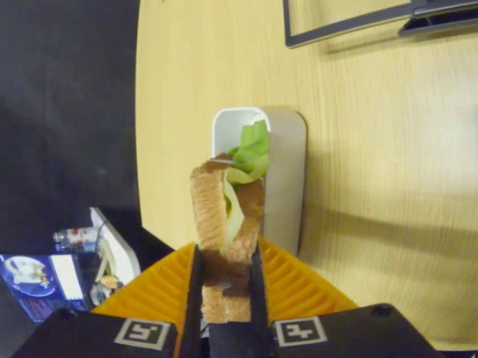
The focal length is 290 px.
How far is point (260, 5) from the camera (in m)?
0.248
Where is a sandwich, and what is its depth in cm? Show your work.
Pixel: (228, 226)
Endpoints: (195, 219), (262, 223)
Size in pixels = √((262 - 195)² + (223 - 219)²) = 67 px
Physical size ≈ 3.1 cm
Depth = focal length · physical size / size in pixels = 290 · 3.1 / 67 = 13.4 cm
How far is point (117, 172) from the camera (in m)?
0.837
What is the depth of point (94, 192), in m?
0.807
